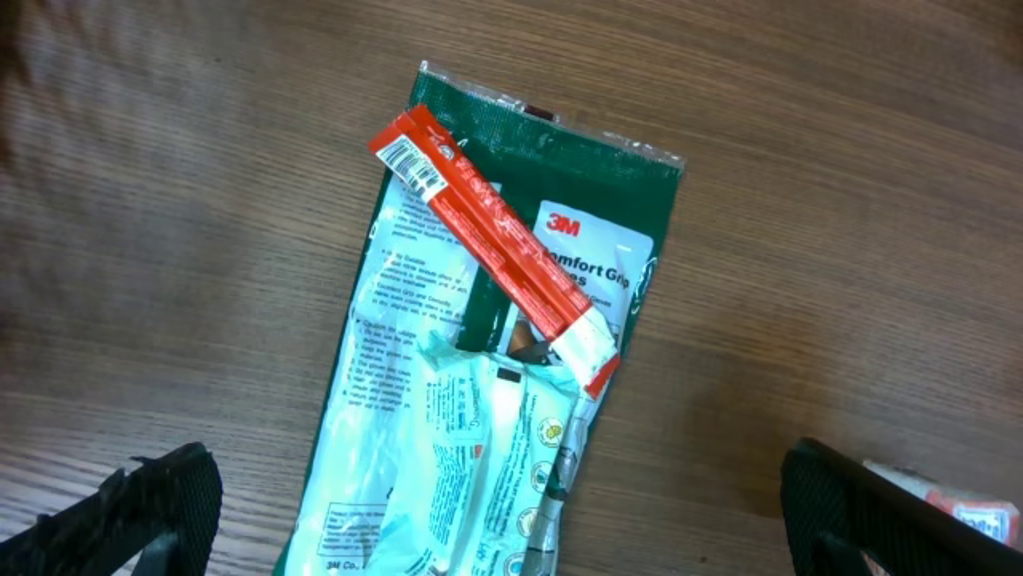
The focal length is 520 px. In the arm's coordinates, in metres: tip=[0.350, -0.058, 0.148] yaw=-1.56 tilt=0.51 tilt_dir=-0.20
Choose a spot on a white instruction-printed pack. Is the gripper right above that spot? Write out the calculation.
White instruction-printed pack: pixel (409, 495)
Going straight down, the gripper lands at: (476, 381)
Gap right in the image ≈ -0.027 m
Gap up in the image ≈ -0.049 m
Image right, in the arm's axes = (cos(yaw), sin(yaw)) = (cos(-1.56), sin(-1.56)) = (0.011, -1.000)
Image up, in the arm's axes = (-sin(yaw), cos(yaw)) = (1.000, 0.011)
Move = gap right × image right + gap up × image up = -0.027 × (0.011, -1.000) + (-0.049) × (1.000, 0.011) = (-0.049, 0.026) m
New position = tip + move = (0.350, -0.058) + (-0.049, 0.026) = (0.301, -0.032) m
Distance to move = √((-0.049)² + 0.026²) = 0.055 m
Lined up (within 0.02 m)? 0.055 ≥ 0.02, so no
